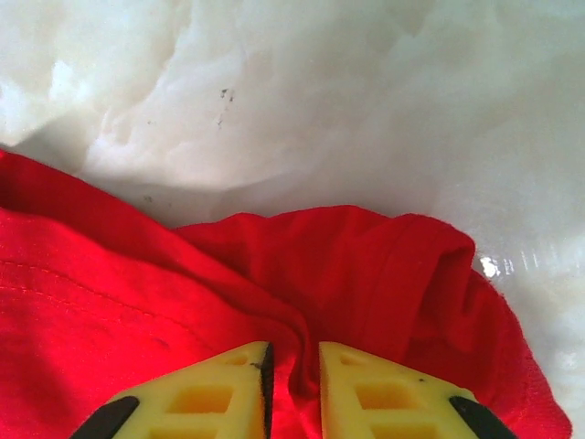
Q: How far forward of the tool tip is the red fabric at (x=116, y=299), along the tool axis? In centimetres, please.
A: 0.9 cm
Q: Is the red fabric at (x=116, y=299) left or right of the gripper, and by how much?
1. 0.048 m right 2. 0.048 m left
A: 2
